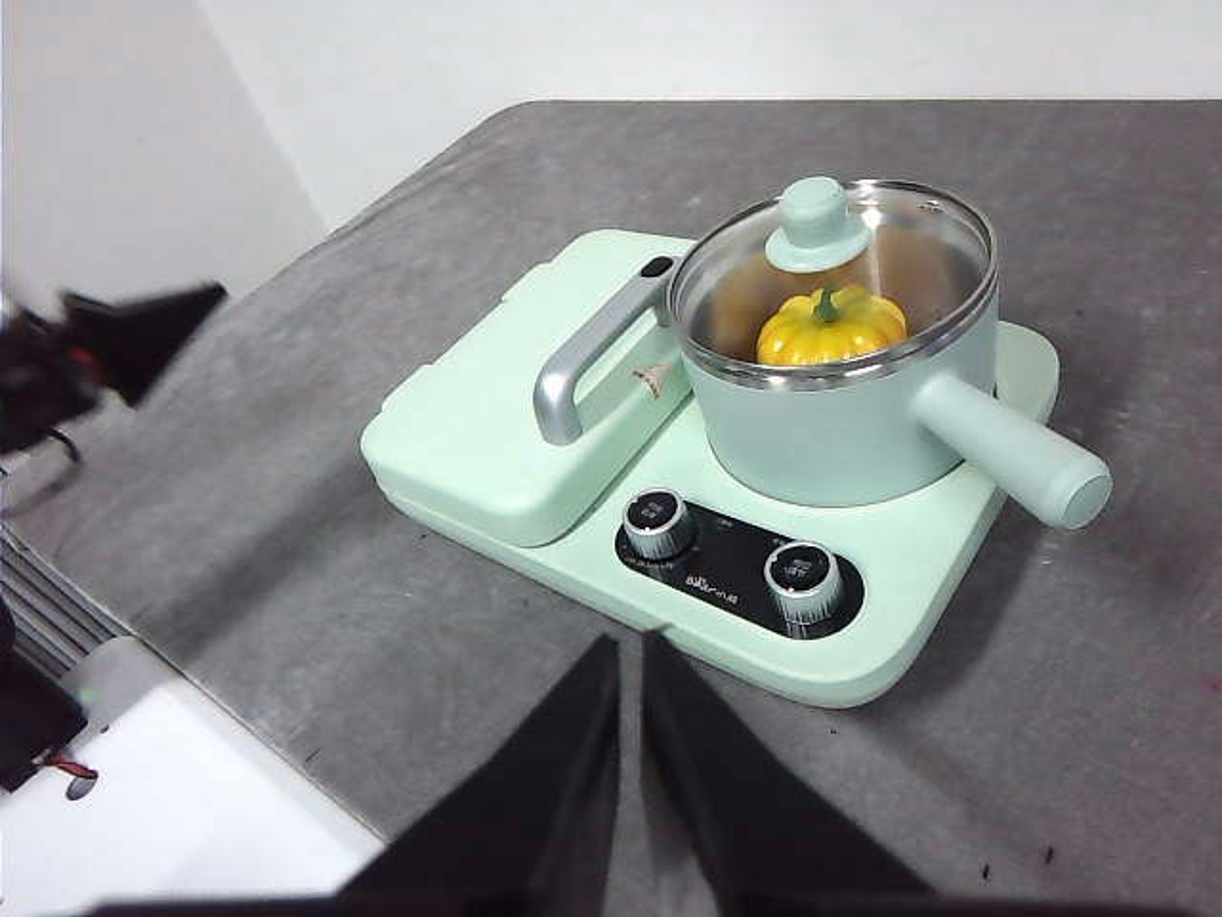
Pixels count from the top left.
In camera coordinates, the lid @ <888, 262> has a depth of 449 millimetres.
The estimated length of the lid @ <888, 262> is 156 millimetres.
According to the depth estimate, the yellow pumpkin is 450 millimetres from the camera.
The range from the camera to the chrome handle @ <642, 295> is 485 millimetres.
